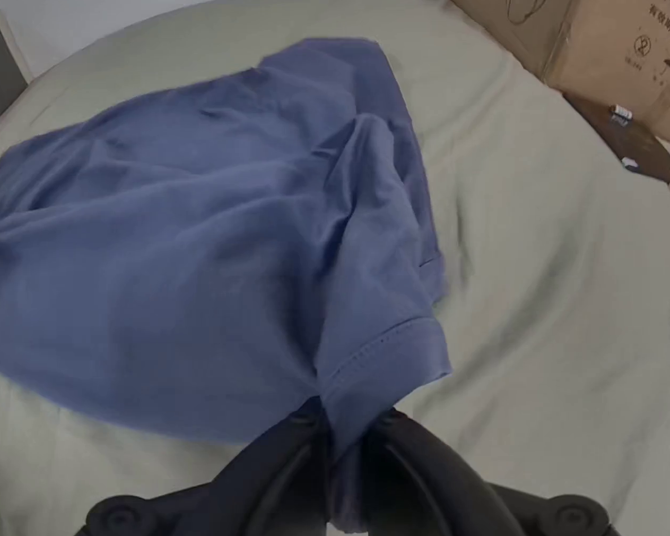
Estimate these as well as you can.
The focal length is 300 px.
The distance between the camera and pixel (x=309, y=16) comes out to 418 millimetres.
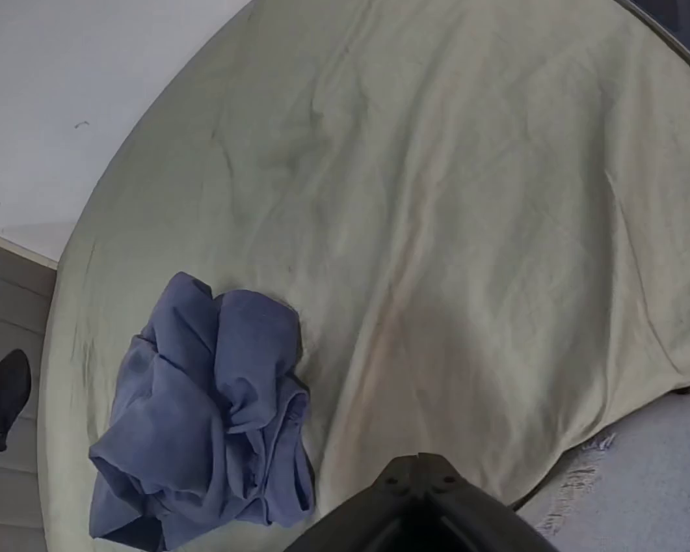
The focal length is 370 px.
The distance between the camera and pixel (x=201, y=196) comes out to 419 millimetres.
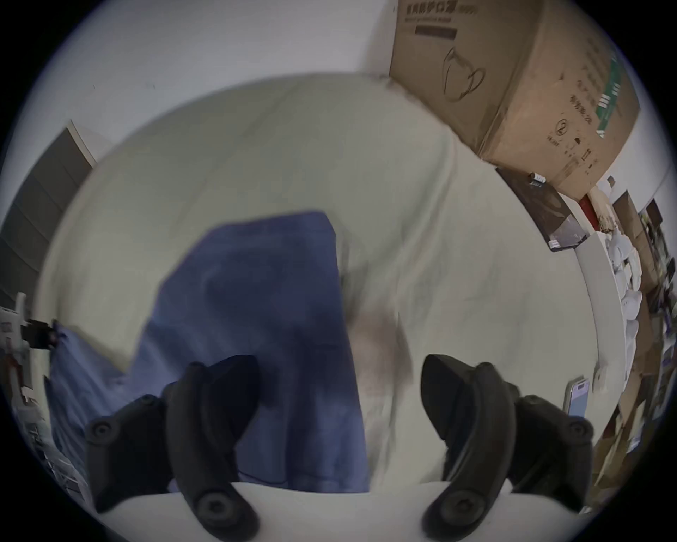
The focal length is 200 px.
The distance between the camera and pixel (x=192, y=323) comes out to 118 millimetres.
